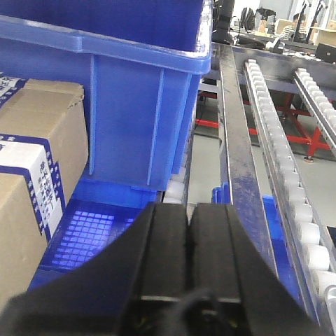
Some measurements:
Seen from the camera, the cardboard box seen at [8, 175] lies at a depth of 24.3cm.
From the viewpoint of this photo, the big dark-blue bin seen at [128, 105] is 34.7cm away.
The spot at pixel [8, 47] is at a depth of 31.9cm.
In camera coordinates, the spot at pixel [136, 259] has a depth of 8.3cm.
